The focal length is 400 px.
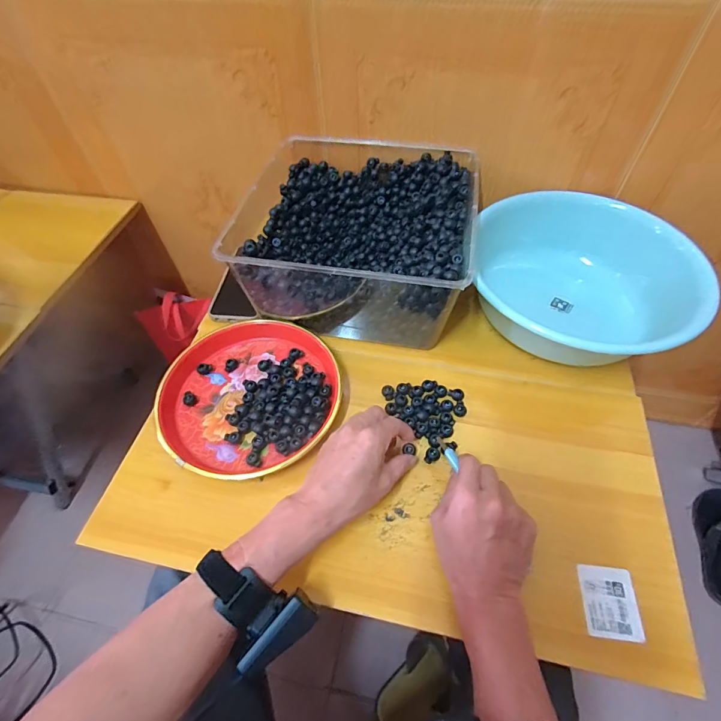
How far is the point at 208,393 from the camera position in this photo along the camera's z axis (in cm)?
51.4

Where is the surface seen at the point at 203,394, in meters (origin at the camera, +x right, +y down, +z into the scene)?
(-0.200, 0.043, 0.512)

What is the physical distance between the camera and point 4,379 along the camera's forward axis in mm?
783

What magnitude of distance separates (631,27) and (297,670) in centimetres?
99.4

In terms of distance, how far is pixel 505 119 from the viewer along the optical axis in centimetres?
52.3

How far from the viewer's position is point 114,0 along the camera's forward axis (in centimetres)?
50.6

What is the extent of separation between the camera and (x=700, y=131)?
0.483 m

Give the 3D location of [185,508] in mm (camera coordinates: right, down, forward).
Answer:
(-192, 162, 441)

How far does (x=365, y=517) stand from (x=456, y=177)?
450mm

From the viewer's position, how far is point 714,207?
1.836 ft

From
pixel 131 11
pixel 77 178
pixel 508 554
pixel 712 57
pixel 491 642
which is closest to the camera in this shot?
pixel 491 642

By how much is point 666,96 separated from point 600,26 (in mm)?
118

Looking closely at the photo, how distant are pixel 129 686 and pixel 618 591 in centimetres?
40.8

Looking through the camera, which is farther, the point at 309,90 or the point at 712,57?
the point at 309,90

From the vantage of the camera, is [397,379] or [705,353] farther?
[705,353]

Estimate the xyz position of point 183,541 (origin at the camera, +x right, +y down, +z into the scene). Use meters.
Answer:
(-0.189, 0.193, 0.430)

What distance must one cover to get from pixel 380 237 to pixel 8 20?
1.881 feet

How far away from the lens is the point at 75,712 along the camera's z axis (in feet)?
0.804

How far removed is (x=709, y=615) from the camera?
753 millimetres

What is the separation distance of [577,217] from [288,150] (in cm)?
43.0

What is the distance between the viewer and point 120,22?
1.716ft

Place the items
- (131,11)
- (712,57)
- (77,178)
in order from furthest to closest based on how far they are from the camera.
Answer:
(77,178) > (131,11) > (712,57)

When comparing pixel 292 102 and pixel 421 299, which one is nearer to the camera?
pixel 421 299
